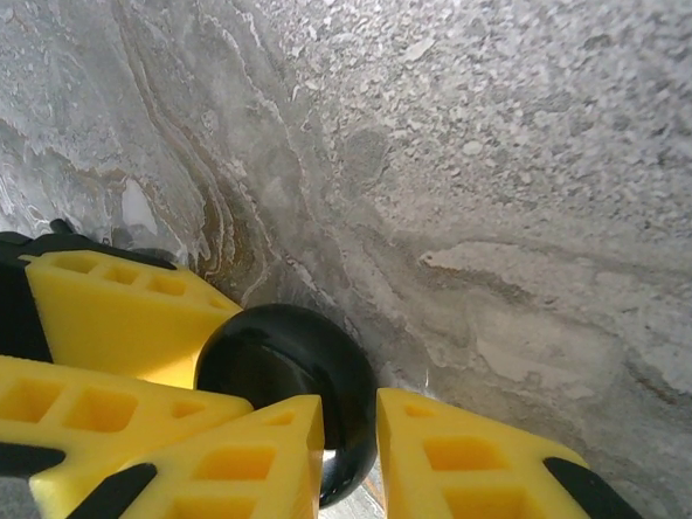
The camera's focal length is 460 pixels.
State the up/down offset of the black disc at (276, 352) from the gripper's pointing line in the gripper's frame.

Up by 0.8 cm.

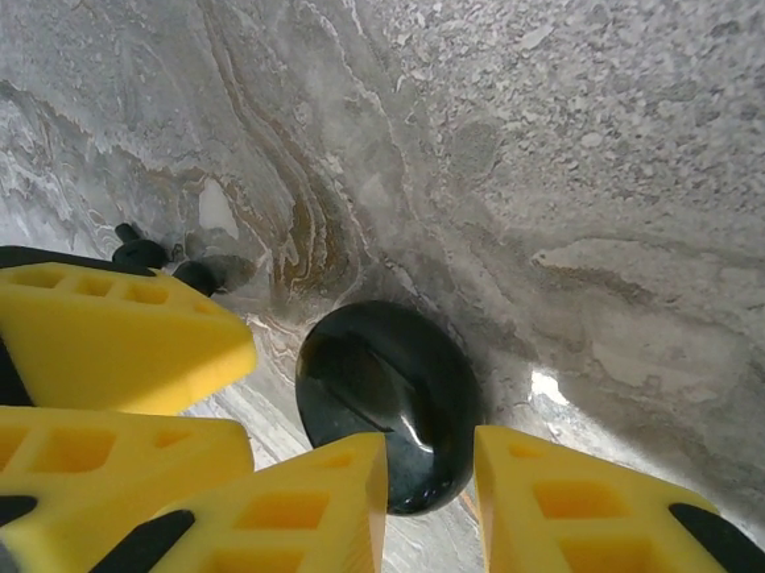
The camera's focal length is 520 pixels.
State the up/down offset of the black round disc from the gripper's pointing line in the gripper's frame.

Up by 0.7 cm.

